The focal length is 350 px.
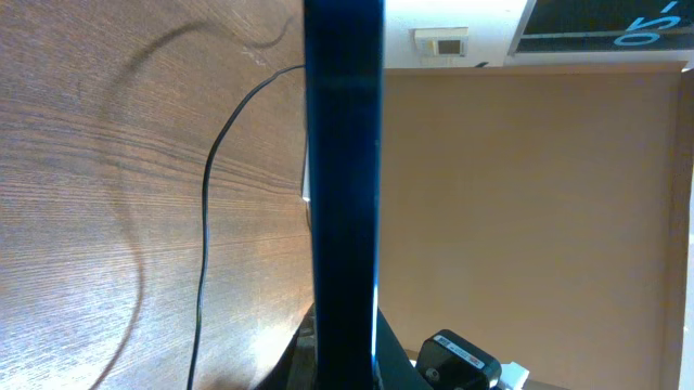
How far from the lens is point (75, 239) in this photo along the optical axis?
254mm

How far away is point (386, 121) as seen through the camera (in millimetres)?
1072

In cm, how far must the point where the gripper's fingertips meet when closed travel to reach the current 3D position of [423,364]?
15.2

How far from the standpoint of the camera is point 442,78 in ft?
3.389

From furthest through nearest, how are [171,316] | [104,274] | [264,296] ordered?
[264,296], [171,316], [104,274]

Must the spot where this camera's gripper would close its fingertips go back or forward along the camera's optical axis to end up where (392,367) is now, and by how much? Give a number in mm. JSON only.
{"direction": "back", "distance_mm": 33}

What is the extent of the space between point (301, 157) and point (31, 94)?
421mm

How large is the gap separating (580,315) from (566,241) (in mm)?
192

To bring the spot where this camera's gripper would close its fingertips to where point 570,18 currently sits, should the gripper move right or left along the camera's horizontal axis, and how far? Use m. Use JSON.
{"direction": "right", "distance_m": 0.481}

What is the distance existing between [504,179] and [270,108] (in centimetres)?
71.0

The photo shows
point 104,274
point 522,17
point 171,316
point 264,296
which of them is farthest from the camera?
point 522,17

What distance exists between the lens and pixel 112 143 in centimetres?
27.4

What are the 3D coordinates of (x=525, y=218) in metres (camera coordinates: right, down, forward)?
(0.473, 0.060, 0.936)

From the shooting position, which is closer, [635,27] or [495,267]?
[635,27]

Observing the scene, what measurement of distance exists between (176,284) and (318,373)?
345mm

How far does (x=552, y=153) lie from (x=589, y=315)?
425 mm

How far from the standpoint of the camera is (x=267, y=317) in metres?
0.557

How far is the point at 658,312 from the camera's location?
842 mm

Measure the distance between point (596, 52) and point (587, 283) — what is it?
0.582 metres

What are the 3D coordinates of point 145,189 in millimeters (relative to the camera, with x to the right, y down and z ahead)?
(-179, -6, 309)

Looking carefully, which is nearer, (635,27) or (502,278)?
(635,27)

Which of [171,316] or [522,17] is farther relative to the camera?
[522,17]

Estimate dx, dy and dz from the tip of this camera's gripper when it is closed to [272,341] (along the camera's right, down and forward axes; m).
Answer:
(-0.124, 0.209, 0.488)

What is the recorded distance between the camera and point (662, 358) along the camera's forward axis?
0.838m

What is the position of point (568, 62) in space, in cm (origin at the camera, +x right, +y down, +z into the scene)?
(58.5, -35.4, 92.5)

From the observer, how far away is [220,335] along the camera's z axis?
0.441m

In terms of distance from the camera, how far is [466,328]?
0.960 m
